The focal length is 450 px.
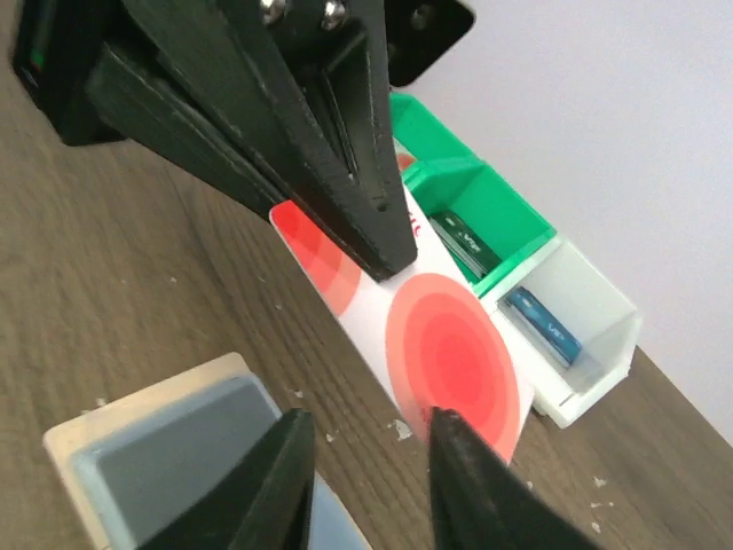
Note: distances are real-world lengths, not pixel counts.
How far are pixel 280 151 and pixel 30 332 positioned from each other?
0.696ft

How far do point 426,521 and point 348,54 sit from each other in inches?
10.25

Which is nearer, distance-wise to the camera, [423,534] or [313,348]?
[423,534]

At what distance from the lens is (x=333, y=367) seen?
312 mm

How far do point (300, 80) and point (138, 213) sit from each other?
239mm

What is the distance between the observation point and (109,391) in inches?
8.95

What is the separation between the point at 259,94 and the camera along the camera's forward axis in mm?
85

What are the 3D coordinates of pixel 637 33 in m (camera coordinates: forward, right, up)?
(0.553, 0.342, 0.302)

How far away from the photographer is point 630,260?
1.949 feet

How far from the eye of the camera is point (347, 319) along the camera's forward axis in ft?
0.319

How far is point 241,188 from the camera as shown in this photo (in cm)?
10.2

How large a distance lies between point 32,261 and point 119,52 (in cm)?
21.5

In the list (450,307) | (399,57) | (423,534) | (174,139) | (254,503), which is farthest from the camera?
(423,534)

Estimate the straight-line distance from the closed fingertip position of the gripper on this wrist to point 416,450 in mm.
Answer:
224

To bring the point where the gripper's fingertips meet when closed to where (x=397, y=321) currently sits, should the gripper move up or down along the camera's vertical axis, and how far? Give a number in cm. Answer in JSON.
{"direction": "up", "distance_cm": 2.3}

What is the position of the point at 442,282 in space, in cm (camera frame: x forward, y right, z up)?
(12.3, 2.2, -0.2)

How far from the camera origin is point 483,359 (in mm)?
123

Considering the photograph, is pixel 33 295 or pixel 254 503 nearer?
pixel 254 503

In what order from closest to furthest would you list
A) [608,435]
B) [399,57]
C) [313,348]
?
[399,57] < [313,348] < [608,435]

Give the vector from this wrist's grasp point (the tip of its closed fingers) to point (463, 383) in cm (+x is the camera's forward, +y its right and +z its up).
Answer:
(1.8, 2.4, 0.7)

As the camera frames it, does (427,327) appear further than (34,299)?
No

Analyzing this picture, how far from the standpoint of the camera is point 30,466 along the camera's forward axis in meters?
0.192

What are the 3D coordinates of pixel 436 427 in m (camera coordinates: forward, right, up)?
(0.088, 0.014, -0.030)

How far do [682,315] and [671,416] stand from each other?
130mm

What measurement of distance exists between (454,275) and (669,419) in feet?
1.718

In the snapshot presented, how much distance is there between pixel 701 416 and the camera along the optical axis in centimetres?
55.3

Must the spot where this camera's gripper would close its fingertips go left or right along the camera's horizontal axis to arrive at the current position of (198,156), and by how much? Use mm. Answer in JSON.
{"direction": "left", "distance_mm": 39}
